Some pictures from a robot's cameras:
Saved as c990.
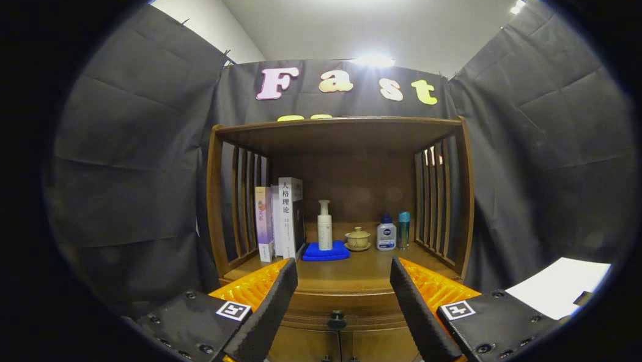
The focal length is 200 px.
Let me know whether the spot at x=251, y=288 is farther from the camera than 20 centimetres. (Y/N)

N.

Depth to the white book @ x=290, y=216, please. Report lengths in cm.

Roughly 52.4 centimetres.

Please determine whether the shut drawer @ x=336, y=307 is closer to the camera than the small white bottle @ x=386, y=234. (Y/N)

Y.

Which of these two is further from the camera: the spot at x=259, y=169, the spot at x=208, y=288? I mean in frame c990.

The spot at x=208, y=288.

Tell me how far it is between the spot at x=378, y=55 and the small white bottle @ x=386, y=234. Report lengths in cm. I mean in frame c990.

Roughly 191.4 centimetres.

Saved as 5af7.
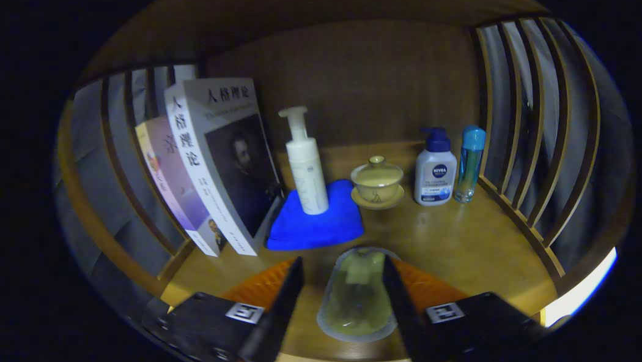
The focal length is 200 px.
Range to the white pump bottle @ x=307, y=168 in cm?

Roughly 27.7 centimetres.

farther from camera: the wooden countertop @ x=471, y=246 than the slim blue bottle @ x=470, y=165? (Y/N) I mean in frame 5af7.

N.

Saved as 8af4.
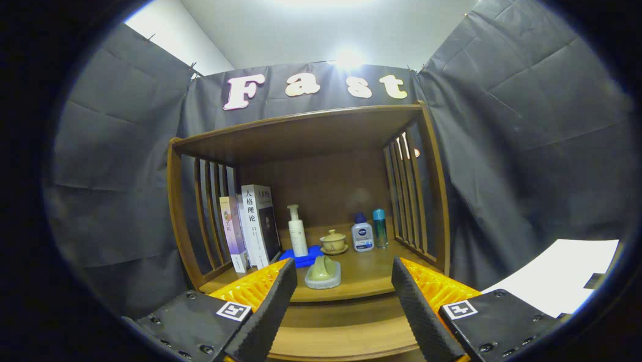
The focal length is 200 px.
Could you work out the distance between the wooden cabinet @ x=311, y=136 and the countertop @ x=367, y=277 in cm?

Roughly 39.0 centimetres.

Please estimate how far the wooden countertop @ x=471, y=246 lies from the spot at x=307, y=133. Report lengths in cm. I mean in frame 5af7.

Roughly 33.0 centimetres.

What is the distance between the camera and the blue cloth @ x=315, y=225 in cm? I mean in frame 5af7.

Roughly 26.6 centimetres.

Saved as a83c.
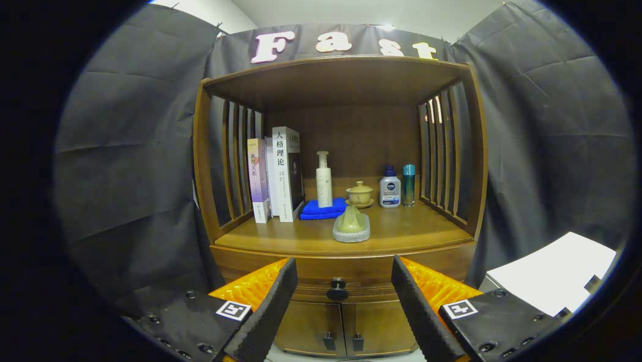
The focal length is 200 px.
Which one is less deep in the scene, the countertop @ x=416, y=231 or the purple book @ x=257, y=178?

The countertop.

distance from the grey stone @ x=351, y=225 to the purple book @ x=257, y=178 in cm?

Roughly 26.7 centimetres.

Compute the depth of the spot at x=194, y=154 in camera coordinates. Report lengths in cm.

Roughly 34.7 centimetres.

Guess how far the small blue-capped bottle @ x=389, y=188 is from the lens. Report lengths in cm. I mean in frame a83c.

Roughly 55.5 centimetres.

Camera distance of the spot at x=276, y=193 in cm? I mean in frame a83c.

Roughly 53.2 centimetres.

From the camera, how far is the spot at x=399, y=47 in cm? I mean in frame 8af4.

Roughly 142.6 centimetres.

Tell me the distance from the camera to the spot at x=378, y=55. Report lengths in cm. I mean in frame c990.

Roughly 154.6 centimetres.

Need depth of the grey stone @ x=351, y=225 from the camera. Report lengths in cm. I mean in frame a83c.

Roughly 36.6 centimetres.

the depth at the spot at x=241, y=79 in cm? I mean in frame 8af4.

Roughly 99.2 centimetres.

